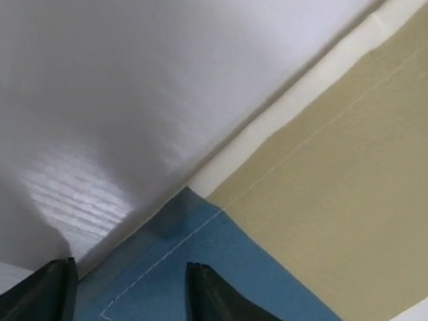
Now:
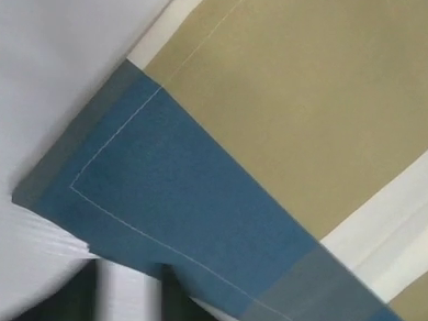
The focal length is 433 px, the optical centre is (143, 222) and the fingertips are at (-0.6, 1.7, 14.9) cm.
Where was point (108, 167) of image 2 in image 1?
[147, 292]
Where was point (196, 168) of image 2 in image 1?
[247, 284]
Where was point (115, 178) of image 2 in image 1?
[154, 302]
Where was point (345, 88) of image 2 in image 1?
[426, 198]
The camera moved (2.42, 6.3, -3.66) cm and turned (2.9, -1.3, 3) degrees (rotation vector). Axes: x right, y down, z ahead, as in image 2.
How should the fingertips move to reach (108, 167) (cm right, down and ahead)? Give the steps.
In image 1: (147, 292)
Lens distortion: small
Corrected for the turn = (147, 292) rotated by (-2.9, 1.3, -3) degrees = (161, 314)
Shift in y = 314 − 167 = 147 px
Pixels from centre = 314 − 222 = 92 px
Depth = (focal length × move down − pixels from centre × move ahead) / shift = (433 × 6.3 − 92 × (-3.66)) / 147 = (2727.9 − (-336.72)) / 147 = 3064.62 / 147 = 20.8 cm
Right of the camera = (x − centre x) × depth / focal length = (108 − 143) × 20.8 / 433 = -1.7 cm
Down from the camera = (y − centre y) × depth / focal length = (167 − 222) × 20.8 / 433 = -2.6 cm
Offset = (right, down, depth) − fingertips = (-1.7, -2.6, 20.8) − (-0.6, 1.7, 14.9) = (-1.1, -4.3, 5.9) cm
Between the fingers? no
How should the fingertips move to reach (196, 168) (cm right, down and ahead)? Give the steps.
In image 1: (247, 284)
Lens distortion: small
Corrected for the turn = (247, 284) rotated by (-2.9, 1.3, -3) degrees = (262, 301)
Shift in y = 301 − 168 = 133 px
Pixels from centre = 301 − 222 = 79 px
Depth = (focal length × move down − pixels from centre × move ahead) / shift = (433 × 6.3 − 79 × (-3.66)) / 133 = (2727.9 − (-289.14)) / 133 = 3017.04 / 133 = 22.7 cm
Right of the camera = (x − centre x) × depth / focal length = (196 − 143) × 22.7 / 433 = 2.8 cm
Down from the camera = (y − centre y) × depth / focal length = (168 − 222) × 22.7 / 433 = -2.8 cm
Offset = (right, down, depth) − fingertips = (2.8, -2.8, 22.7) − (-0.6, 1.7, 14.9) = (3.4, -4.5, 7.8) cm
Between the fingers? no
